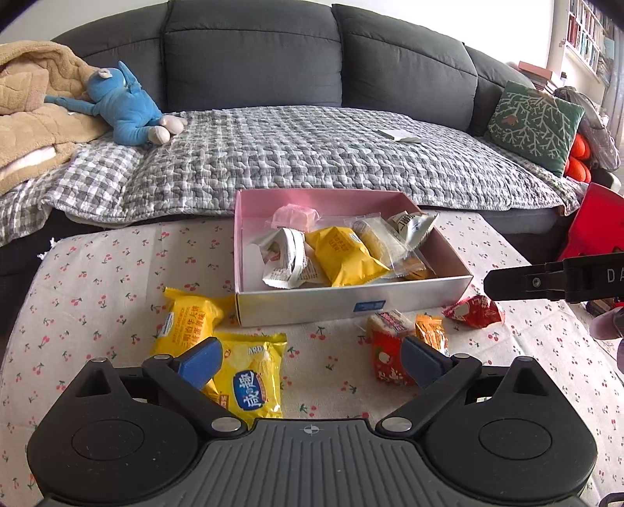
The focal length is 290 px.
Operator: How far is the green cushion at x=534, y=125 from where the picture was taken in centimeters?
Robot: 78.2 cm
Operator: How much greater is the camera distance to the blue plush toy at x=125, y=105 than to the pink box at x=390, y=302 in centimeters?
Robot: 20.5 cm
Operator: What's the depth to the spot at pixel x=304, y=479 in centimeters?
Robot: 4.5 cm
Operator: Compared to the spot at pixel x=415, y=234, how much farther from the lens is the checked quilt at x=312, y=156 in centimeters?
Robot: 11.5 cm
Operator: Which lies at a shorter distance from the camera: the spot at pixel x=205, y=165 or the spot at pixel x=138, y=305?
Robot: the spot at pixel x=138, y=305
